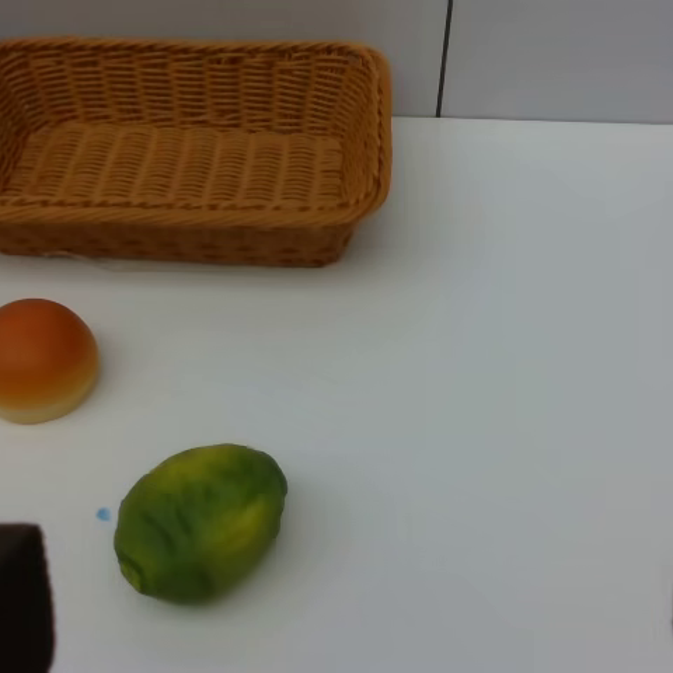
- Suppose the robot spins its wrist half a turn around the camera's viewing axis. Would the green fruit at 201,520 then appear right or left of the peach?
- Left
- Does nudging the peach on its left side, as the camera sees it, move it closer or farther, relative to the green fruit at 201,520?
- Closer
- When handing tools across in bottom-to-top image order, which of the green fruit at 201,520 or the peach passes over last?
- The peach
